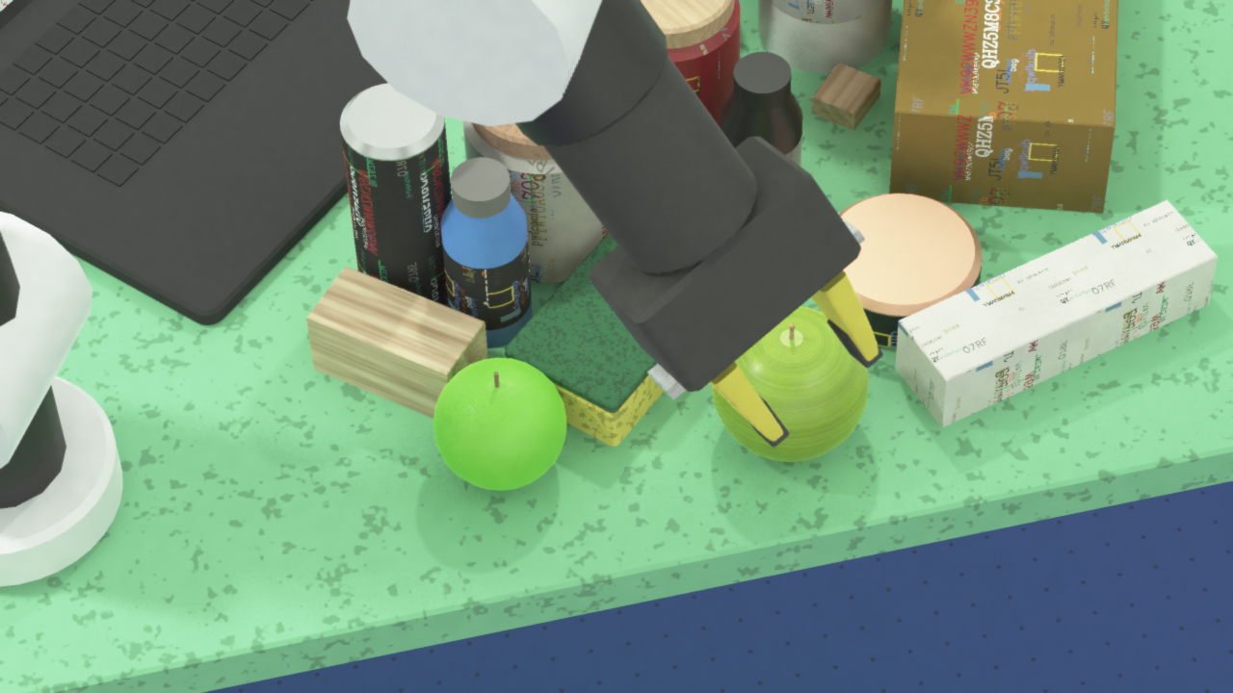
What's the distance from my viewpoint to the bottle at (486, 250)? Give it in feet. Number only.

5.6

i need the depth for the box at (1054, 313)
Give it in feet. Number only.

5.6

how far between the bottle at (486, 250) and the can at (909, 258)
Give it in feet. Number only.

0.7

